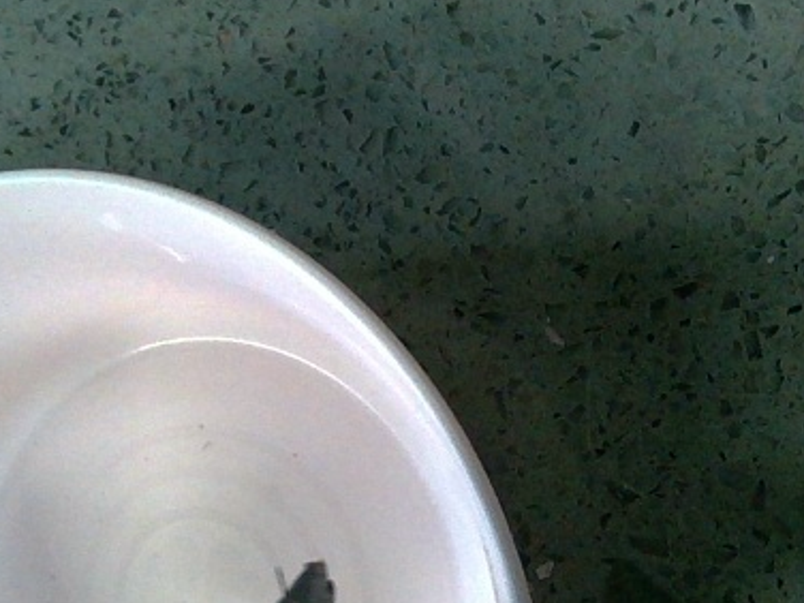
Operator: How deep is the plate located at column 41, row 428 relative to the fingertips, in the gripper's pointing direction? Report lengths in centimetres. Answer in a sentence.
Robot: Along the tool axis, the plate located at column 41, row 428 sits beyond the tool tip by 4.0 centimetres.
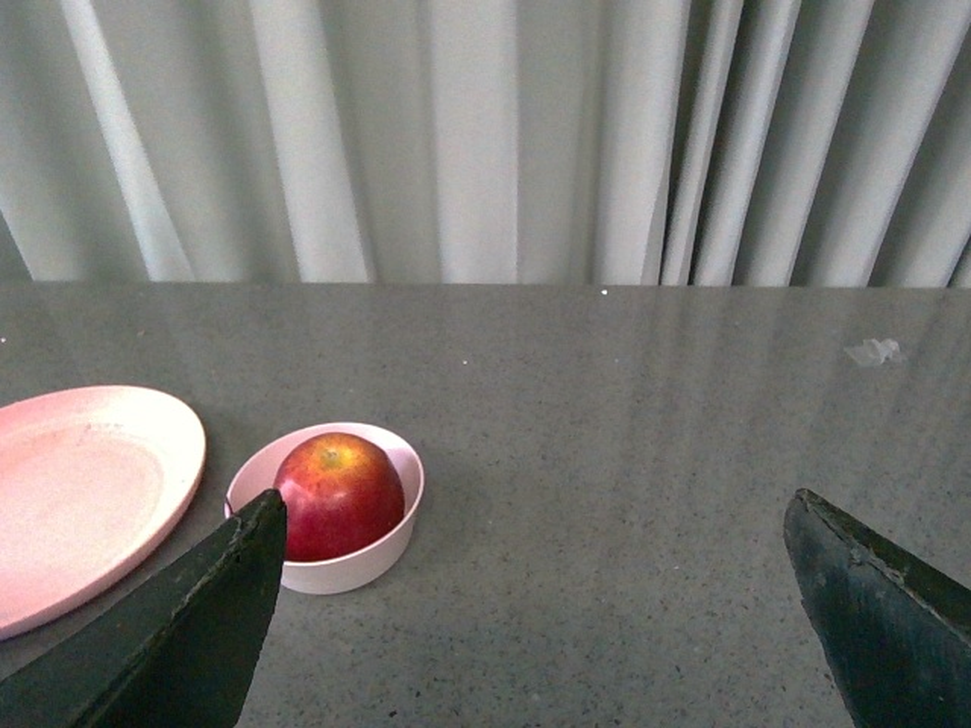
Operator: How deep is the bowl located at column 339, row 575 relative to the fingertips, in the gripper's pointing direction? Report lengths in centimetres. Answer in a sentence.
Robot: Along the tool axis, the bowl located at column 339, row 575 sits beyond the tool tip by 16.5 centimetres.
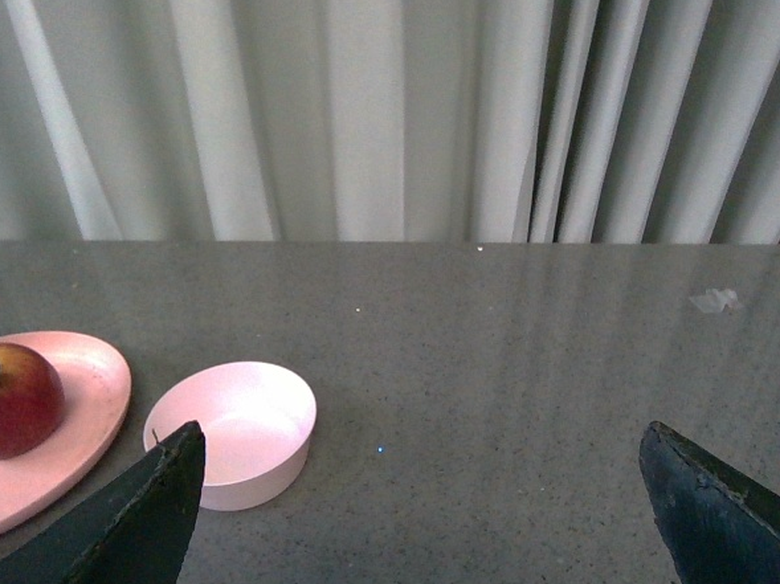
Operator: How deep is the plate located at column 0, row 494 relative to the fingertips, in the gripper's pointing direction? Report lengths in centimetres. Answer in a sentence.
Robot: Along the tool axis, the plate located at column 0, row 494 sits beyond the tool tip by 17.6 centimetres.
